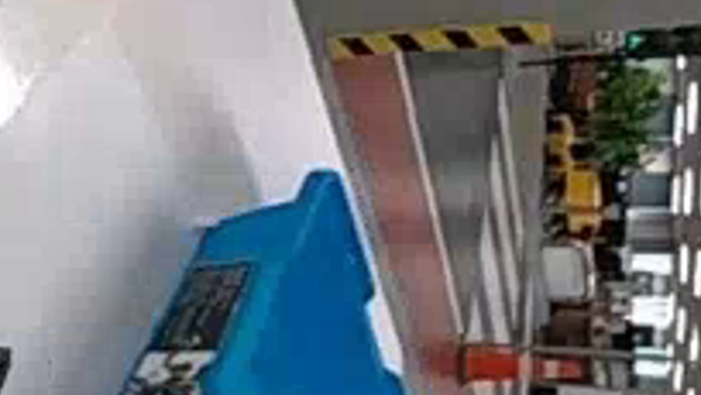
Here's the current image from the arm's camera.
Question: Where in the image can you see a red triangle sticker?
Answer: not in the image

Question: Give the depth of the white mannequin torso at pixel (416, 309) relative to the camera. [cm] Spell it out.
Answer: not in view

